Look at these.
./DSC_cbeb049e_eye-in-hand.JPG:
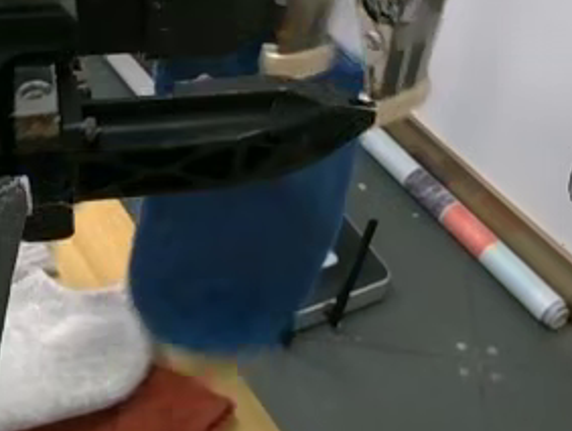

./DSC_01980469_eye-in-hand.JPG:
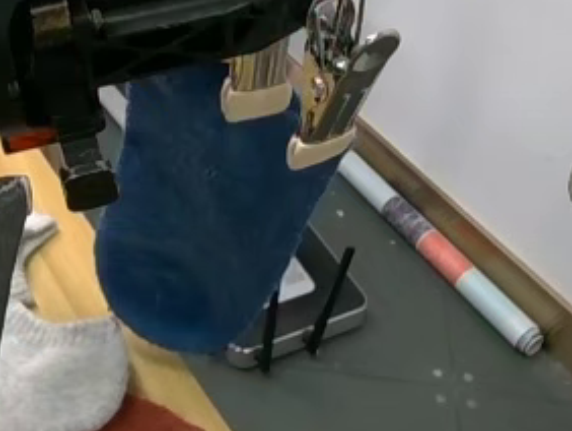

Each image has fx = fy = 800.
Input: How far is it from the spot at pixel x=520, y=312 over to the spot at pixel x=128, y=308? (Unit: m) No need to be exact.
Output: about 0.96 metres
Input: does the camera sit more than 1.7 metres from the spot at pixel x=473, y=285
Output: no
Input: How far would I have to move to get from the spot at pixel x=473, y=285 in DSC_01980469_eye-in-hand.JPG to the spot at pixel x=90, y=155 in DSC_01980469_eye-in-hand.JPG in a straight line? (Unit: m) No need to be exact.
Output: about 1.10 metres
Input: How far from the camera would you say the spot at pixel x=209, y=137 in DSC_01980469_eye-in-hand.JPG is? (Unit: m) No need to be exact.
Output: about 0.27 metres
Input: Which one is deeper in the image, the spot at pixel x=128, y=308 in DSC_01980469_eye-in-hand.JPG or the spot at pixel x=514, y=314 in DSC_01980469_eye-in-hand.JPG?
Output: the spot at pixel x=514, y=314 in DSC_01980469_eye-in-hand.JPG
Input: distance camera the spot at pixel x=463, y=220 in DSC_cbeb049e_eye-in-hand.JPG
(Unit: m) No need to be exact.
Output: about 1.26 metres
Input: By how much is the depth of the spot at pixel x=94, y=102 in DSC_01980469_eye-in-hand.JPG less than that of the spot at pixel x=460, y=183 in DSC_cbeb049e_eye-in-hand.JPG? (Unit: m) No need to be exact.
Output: 1.11 metres
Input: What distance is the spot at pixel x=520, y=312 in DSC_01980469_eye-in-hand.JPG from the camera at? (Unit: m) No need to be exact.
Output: about 1.21 metres
